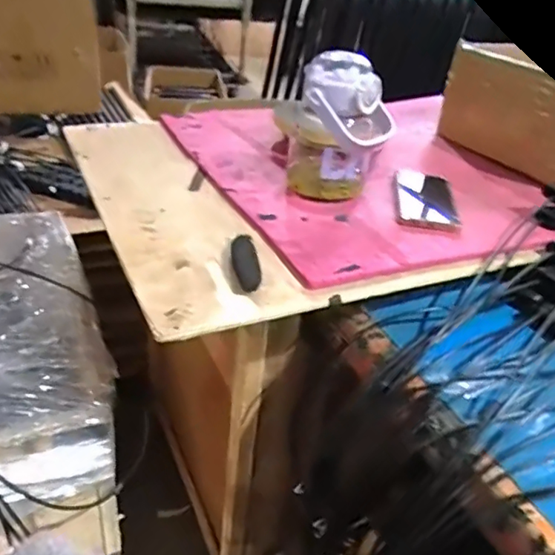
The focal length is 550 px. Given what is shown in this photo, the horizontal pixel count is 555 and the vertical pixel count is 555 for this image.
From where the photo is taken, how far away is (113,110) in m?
1.760

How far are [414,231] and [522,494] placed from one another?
1.058ft

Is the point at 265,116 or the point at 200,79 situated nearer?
the point at 265,116

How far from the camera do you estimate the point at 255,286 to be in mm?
554

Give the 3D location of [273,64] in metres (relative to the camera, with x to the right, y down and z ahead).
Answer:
(-0.019, -1.004, 2.621)

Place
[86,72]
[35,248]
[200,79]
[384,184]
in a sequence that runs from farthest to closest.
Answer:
1. [200,79]
2. [86,72]
3. [35,248]
4. [384,184]

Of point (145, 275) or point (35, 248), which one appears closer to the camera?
point (145, 275)

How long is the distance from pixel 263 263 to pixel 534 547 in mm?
356

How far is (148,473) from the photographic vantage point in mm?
1558

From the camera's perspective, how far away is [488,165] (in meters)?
0.898

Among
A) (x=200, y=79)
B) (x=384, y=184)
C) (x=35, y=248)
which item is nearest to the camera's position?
(x=384, y=184)

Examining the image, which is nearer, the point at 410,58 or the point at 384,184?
the point at 384,184

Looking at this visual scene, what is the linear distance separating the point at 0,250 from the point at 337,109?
0.598m

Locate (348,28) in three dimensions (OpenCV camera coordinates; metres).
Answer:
(0.277, -0.971, 2.165)

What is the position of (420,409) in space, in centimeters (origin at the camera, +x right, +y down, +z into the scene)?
(13.5, 12.5, 52.3)

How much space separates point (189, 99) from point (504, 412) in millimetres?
1686

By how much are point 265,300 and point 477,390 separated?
0.721 ft

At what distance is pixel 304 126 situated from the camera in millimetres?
744

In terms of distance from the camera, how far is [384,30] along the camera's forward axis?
87.41 inches

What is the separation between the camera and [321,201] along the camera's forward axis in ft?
2.367

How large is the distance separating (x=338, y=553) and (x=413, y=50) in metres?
2.143

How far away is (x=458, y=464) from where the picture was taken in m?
0.472

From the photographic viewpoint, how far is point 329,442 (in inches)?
25.01
